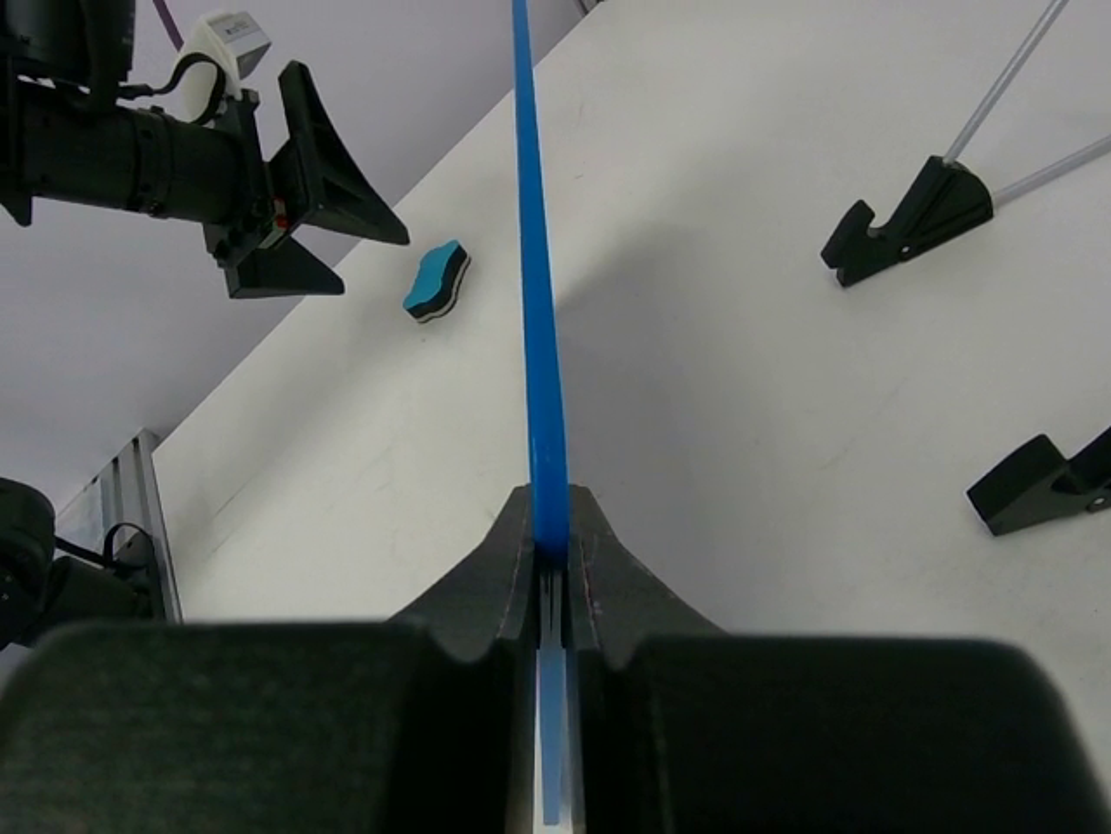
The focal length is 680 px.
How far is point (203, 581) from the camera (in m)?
0.490
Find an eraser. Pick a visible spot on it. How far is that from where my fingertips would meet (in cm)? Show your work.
Where the fingertips would meet: at (551, 506), depth: about 14.9 cm
Eraser: at (434, 294), depth: about 52.0 cm
Ahead = object depth - fingertip depth = 52.0 - 14.9 = 37.1 cm
Right of the fingertips: about -9.3 cm
Down from the fingertips: about -11.9 cm
Total distance = sqrt(ahead^2 + right^2 + down^2) = sqrt(37.1^2 + (-9.3)^2 + (-11.9)^2) = 40.1 cm
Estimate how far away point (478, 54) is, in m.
0.785
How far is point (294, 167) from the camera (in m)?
0.403
